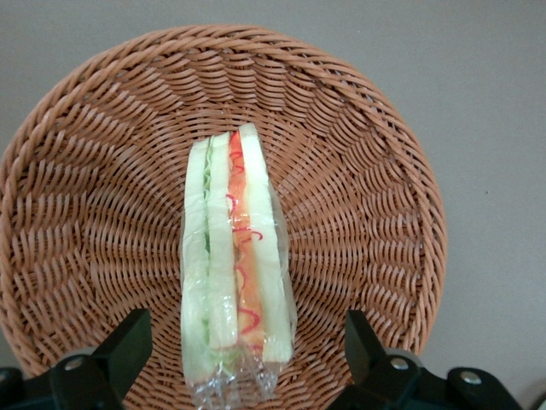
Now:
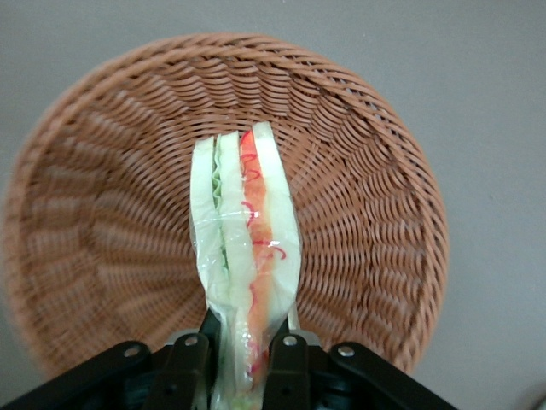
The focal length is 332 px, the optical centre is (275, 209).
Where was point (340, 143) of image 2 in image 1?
[337, 138]
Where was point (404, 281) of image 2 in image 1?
[403, 276]
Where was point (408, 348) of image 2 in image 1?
[407, 343]
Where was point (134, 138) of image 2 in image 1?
[128, 133]
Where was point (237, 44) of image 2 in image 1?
[233, 36]
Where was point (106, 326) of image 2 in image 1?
[97, 328]
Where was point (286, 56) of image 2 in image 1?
[281, 48]
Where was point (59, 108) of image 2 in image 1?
[51, 100]
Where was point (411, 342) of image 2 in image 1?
[410, 337]
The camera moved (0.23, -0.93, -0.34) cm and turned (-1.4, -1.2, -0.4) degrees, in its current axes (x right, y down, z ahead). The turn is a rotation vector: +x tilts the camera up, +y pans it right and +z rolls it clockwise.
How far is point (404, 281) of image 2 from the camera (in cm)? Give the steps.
Same point in image 1: (403, 276)
Lens distortion: small
With the camera's turn undone = (403, 276) rotated by (1.4, 1.2, 0.4) degrees = (410, 269)
Parallax in y = 269 - 281 = -12 px
Pixels from centre = 269 - 209 = 60 px
Depth = (focal length × move down - pixels from centre × move ahead) / parallax = (332 × (-0.93) - 60 × (-0.34)) / (-12) = (-308.76 - (-20.4)) / (-12) = -288.36 / (-12) = 24.0 cm
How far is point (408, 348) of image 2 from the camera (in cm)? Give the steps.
Same point in image 1: (407, 343)
Lens distortion: small
With the camera's turn undone = (407, 343) rotated by (1.4, 1.2, 0.4) degrees = (413, 336)
Parallax in y = 336 - 348 = -12 px
Pixels from centre = 336 - 209 = 127 px
Depth = (focal length × move down - pixels from centre × move ahead) / parallax = (332 × (-0.93) - 127 × (-0.34)) / (-12) = (-308.76 - (-43.18)) / (-12) = -265.58 / (-12) = 22.1 cm
